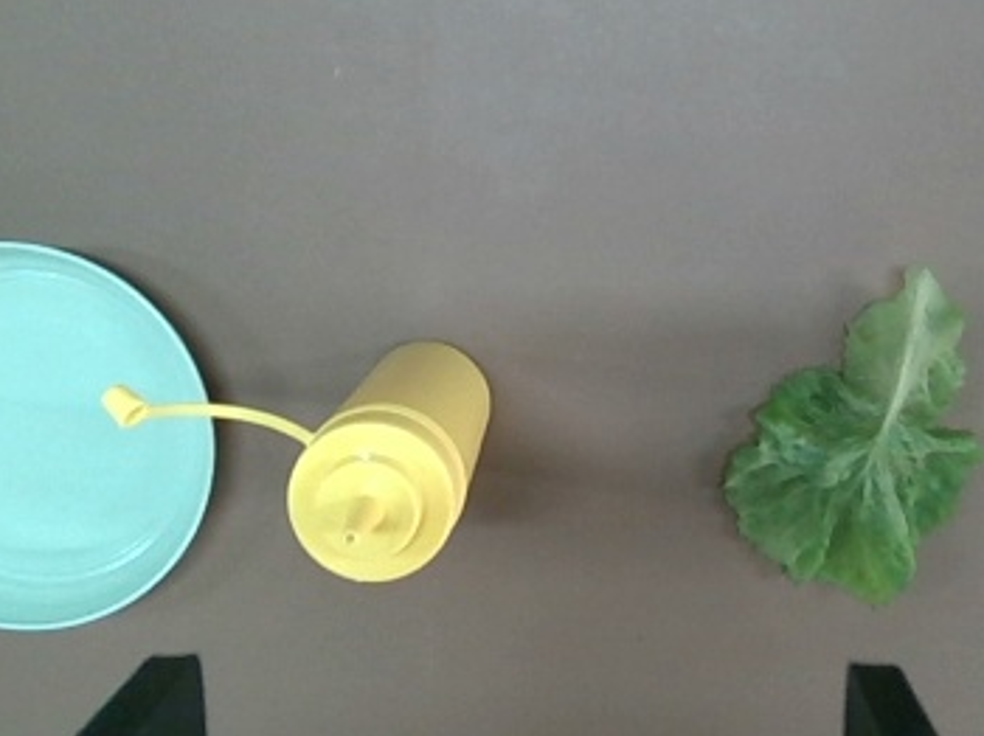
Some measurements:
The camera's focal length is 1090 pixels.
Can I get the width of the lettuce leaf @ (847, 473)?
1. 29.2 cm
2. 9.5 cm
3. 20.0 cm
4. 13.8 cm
4
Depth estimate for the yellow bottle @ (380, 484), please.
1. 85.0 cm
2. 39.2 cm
2
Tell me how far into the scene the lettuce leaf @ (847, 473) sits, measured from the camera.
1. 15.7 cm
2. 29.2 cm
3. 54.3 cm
3
